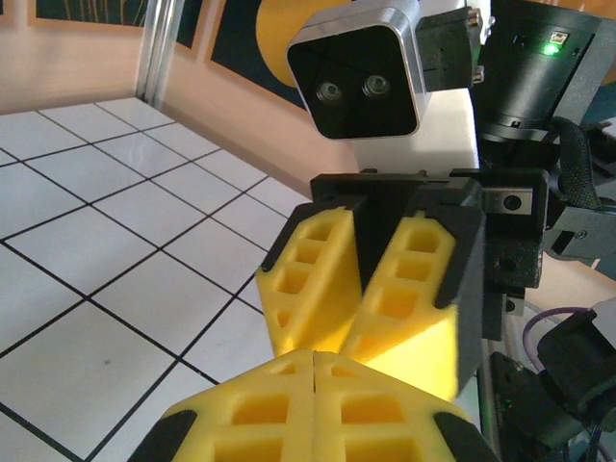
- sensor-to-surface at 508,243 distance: 0.143 m
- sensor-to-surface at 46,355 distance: 0.286 m
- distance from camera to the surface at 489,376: 0.475 m
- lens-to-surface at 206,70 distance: 0.720 m
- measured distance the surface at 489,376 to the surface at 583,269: 0.319 m
